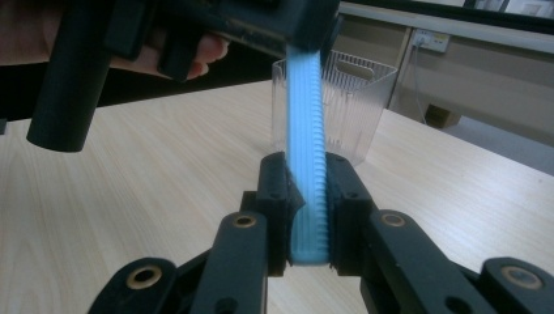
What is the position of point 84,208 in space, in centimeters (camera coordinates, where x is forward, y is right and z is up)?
(25.0, -17.0, -4.6)

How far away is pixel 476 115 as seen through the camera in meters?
1.438

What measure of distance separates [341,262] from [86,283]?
197 millimetres

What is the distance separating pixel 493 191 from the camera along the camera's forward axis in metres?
0.331

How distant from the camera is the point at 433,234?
0.263 meters

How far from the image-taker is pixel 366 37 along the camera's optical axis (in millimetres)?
1608

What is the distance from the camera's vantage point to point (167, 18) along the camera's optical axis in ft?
0.549

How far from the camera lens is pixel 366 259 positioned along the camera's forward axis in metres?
0.072

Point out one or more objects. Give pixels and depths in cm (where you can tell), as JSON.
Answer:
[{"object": "clear cup", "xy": [353, 106]}, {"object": "ribbed blue toothbrush", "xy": [307, 162], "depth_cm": 9.3}]

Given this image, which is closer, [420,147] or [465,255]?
[465,255]

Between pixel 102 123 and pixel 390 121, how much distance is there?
0.434 metres

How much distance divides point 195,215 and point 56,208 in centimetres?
12.0

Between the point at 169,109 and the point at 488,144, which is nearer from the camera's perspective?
the point at 169,109

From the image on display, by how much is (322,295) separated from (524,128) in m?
1.602

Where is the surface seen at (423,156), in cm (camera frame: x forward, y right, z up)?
(38.6, 20.1, 0.1)

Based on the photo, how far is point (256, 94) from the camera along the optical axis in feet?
1.695

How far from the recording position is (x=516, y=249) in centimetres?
25.7

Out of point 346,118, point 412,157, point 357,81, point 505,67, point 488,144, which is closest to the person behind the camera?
point 346,118
